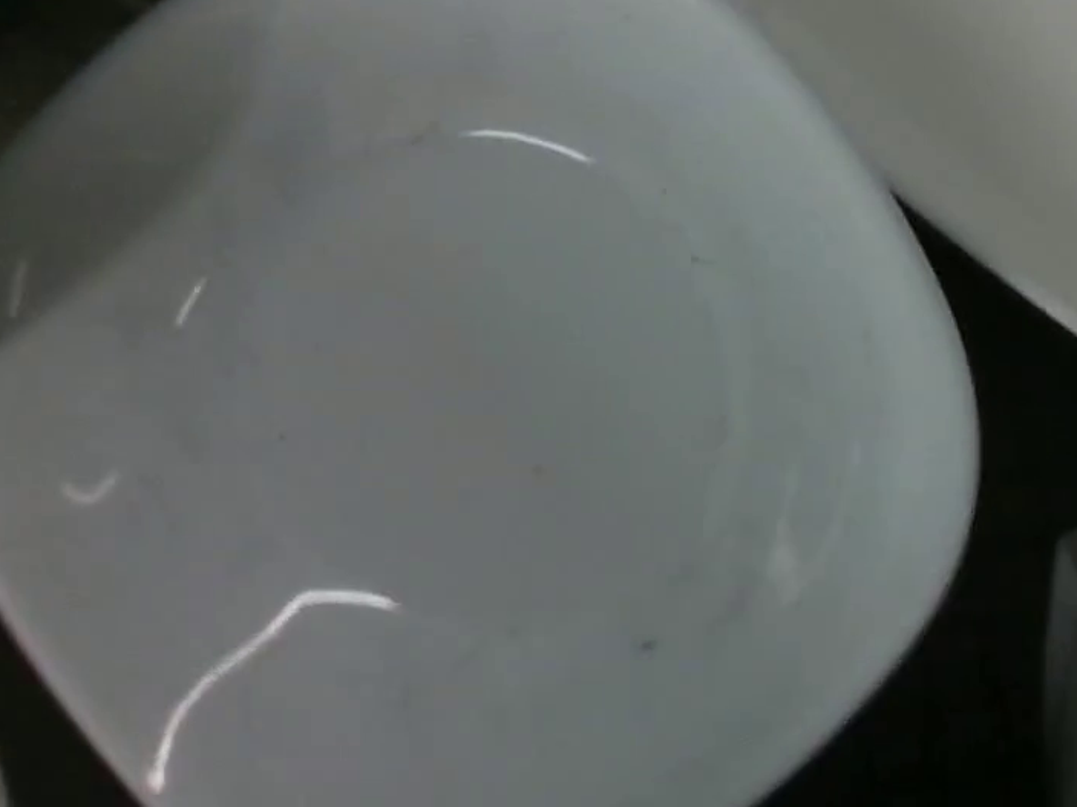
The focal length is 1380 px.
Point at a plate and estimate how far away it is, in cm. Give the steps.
Location: (445, 391)
Edges: (67, 708), (823, 114)
Apparent span = sqrt((823 - 67)**2 + (708 - 114)**2) = 961 px
Physical span ~ 12.0 cm
Distance from the camera = focal length * physical span / apparent span = 1380 * 12.0 / 961 = 17.2 cm
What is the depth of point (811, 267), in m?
0.177
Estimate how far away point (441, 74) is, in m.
0.177
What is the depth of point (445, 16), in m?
0.173
